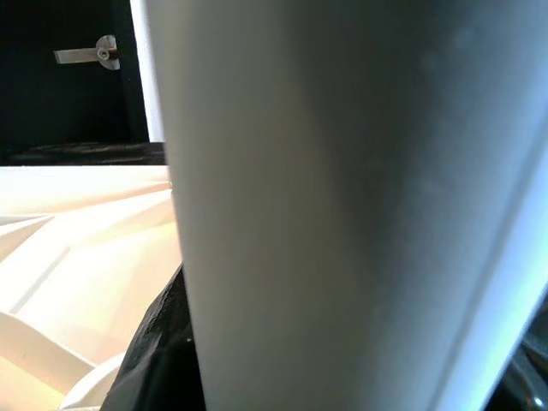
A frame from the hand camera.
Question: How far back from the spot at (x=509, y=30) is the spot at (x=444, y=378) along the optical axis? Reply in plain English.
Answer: From the viewpoint, the spot at (x=444, y=378) is farther than the spot at (x=509, y=30) by approximately 22 mm.

